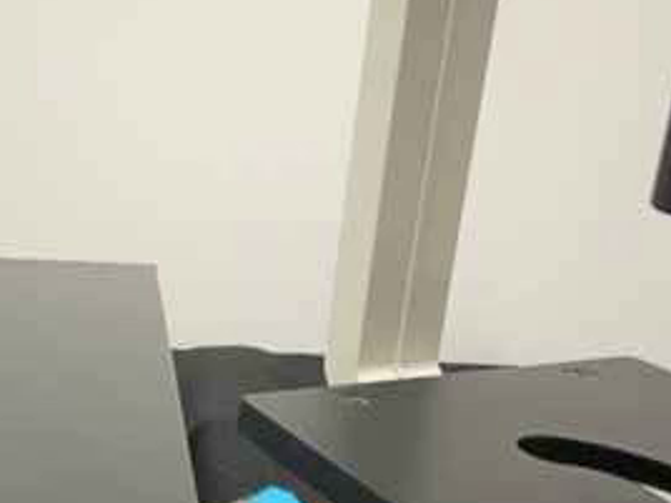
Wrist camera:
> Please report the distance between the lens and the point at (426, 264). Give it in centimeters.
~42.4 centimeters
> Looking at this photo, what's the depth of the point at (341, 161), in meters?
~1.055 meters
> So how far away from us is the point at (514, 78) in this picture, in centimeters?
~108.0 centimeters
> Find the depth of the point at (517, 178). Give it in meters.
~1.100 meters
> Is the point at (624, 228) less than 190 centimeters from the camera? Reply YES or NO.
YES
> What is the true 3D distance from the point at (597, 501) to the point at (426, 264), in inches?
~5.4 inches
